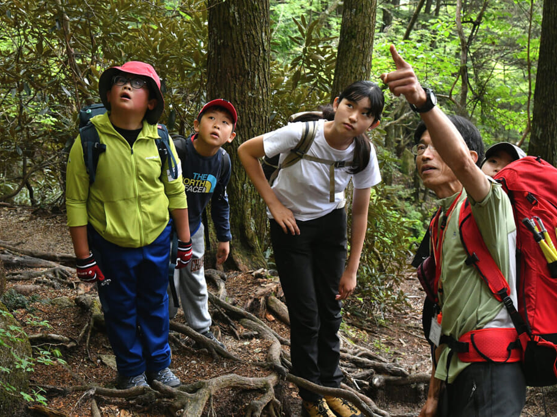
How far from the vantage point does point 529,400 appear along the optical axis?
16.6 ft

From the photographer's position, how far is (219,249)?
3911 millimetres

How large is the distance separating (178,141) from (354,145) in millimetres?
1361

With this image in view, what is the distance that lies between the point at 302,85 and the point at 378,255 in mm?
2645

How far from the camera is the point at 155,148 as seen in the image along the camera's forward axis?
3039mm

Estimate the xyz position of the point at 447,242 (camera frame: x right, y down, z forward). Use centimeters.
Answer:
(69, 14, 200)

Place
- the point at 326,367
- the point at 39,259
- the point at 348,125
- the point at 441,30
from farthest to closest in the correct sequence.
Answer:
1. the point at 441,30
2. the point at 39,259
3. the point at 326,367
4. the point at 348,125

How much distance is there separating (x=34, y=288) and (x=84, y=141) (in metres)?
2.22

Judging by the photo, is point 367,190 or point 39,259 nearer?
point 367,190

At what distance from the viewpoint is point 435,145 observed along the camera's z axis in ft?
5.67

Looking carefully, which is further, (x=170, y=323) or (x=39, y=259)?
(x=39, y=259)

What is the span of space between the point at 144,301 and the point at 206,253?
2.27 meters

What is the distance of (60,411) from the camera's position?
2773mm

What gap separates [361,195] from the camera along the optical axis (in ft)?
10.4

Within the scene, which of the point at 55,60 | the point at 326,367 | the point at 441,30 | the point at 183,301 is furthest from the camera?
the point at 441,30

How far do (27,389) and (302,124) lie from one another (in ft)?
7.50

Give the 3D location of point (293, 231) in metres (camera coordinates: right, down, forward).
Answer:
(0.09, 0.14, 2.94)

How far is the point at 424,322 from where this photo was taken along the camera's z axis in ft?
7.56

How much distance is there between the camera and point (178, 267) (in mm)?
3400

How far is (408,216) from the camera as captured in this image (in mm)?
14284

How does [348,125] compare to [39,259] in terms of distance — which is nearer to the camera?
[348,125]

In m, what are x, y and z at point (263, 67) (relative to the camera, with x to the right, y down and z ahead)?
(-0.16, -1.49, 5.21)

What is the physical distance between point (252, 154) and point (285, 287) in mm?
863
